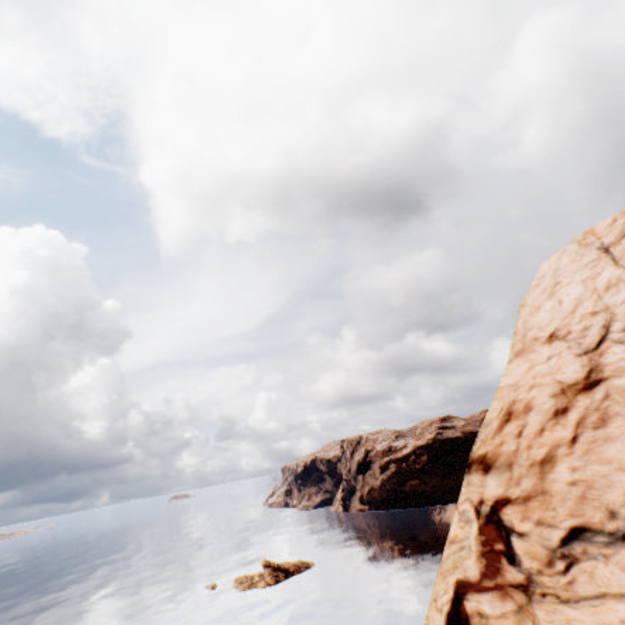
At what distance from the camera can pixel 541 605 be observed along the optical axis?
27.6 metres

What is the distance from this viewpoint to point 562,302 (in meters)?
39.0

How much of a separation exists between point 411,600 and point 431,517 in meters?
38.6

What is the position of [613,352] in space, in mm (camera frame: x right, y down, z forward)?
(20916, 2999, 33879)

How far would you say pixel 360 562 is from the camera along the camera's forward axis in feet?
176

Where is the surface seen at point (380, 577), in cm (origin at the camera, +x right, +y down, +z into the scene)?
(681, 2789, 4641)

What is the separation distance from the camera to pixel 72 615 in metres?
50.4

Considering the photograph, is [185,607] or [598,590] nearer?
[598,590]

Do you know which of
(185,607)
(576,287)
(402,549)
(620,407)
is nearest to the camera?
(620,407)

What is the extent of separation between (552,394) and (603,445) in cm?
522

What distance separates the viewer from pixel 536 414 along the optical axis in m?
36.0

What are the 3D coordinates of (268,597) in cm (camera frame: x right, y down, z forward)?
(-480, 3015, 4554)

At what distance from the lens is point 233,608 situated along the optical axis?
43667 millimetres

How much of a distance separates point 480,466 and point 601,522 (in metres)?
8.90

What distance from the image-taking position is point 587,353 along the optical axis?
116ft

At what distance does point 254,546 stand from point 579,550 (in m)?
58.2

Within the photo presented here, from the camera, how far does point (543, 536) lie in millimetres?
31858

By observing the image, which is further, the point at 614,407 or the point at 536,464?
the point at 536,464

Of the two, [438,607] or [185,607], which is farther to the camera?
[185,607]

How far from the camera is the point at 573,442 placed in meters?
33.0

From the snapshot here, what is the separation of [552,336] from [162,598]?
5165 centimetres

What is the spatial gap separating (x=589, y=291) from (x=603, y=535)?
17.7m

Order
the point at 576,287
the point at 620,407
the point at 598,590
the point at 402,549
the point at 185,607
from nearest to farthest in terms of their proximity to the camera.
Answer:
the point at 598,590
the point at 620,407
the point at 576,287
the point at 185,607
the point at 402,549
